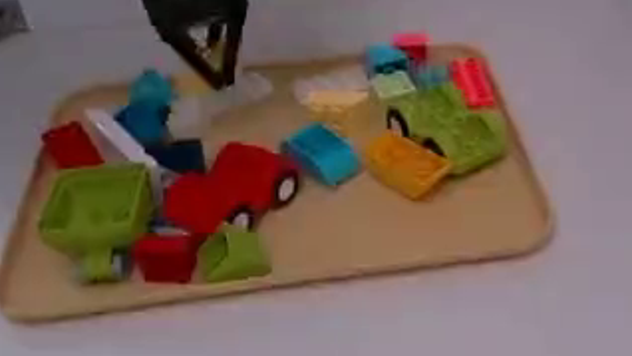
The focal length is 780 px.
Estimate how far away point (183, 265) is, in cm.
51.1
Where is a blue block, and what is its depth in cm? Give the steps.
Pixel: (318, 150)
Endpoints: (306, 173), (341, 137)
Span in the image = √((341 − 306)² + (173 − 137)²) = 50 px
Physical span ≈ 3.8 cm
Distance = focal length × physical span / span in the image = 780 × 3.8 / 50 = 59.3 cm
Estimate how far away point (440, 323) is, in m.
0.487
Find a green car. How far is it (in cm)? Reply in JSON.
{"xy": [434, 118], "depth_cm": 60.9}
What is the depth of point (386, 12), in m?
0.798
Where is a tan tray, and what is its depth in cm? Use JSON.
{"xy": [354, 229], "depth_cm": 55.0}
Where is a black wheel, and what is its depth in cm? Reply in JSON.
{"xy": [289, 183], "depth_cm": 57.1}
